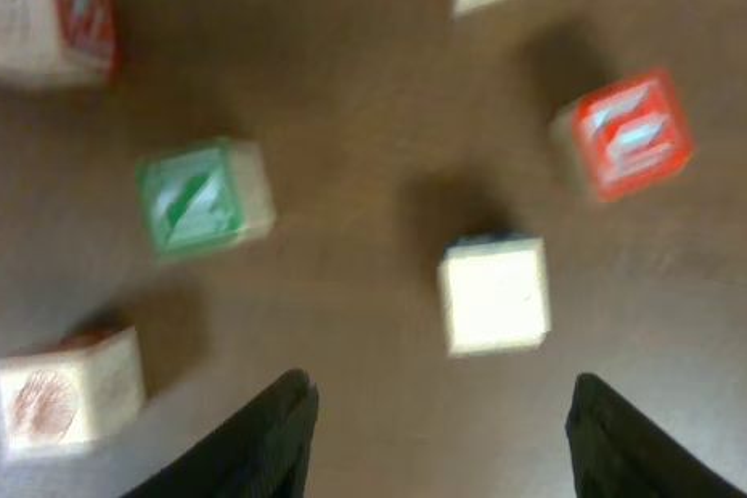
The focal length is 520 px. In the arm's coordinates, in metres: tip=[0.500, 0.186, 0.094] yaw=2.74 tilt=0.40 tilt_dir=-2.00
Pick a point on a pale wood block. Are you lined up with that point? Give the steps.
Pale wood block: at (492, 293)
Spot straight below the gripper: (436, 291)
Gap right in the picture ≈ 0.017 m
Gap up in the picture ≈ 0.005 m
Picture right, in the arm's axes = (cos(yaw), sin(yaw)) = (cos(2.74), sin(2.74)) = (-0.920, 0.391)
Picture up, in the arm's axes = (-sin(yaw), cos(yaw)) = (-0.391, -0.920)
Move = gap right × picture right + gap up × picture up = 0.017 × (-0.920, 0.391) + 0.005 × (-0.391, -0.920) = (-0.018, 0.002) m
Target = tip + move = (0.500, 0.186) + (-0.018, 0.002) = (0.482, 0.188) m
Distance to move = √((-0.018)² + 0.002²) = 0.018 m
Lined up (within 0.02 m)? 0.018 < 0.02, so yes
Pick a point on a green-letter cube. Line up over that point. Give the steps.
Green-letter cube: at (204, 198)
Spot straight below the gripper: (436, 291)
Gap right in the picture ≈ -0.074 m
Gap up in the picture ≈ 0.035 m
Picture right, in the arm's axes = (cos(yaw), sin(yaw)) = (cos(2.74), sin(2.74)) = (-0.920, 0.391)
Picture up, in the arm's axes = (-sin(yaw), cos(yaw)) = (-0.391, -0.920)
Move = gap right × picture right + gap up × picture up = -0.074 × (-0.920, 0.391) + 0.035 × (-0.391, -0.920) = (0.054, -0.061) m
Target = tip + move = (0.500, 0.186) + (0.054, -0.061) = (0.554, 0.125) m
Distance to move = √(0.054² + (-0.061)²) = 0.081 m
Lined up already (within 0.02 m)? 0.081 ≥ 0.02, so no
